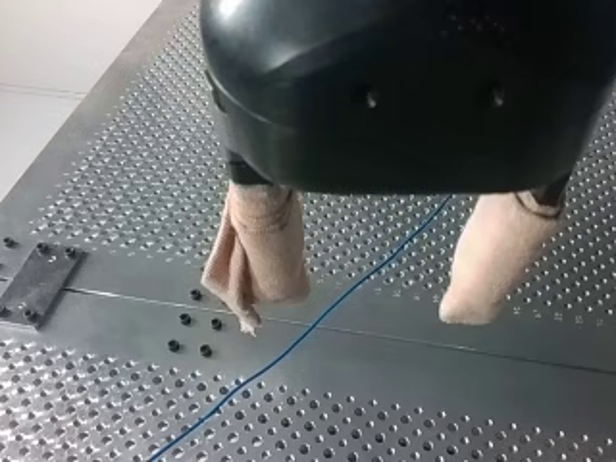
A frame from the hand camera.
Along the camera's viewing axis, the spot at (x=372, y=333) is 551 mm out.
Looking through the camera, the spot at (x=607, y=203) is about 671 mm away.
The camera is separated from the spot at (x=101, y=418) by 500 mm.
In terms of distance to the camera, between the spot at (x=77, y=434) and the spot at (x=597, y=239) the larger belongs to the spot at (x=597, y=239).
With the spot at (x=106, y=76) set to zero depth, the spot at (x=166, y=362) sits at -327 mm.
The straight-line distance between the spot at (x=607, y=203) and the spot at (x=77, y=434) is 604 mm.
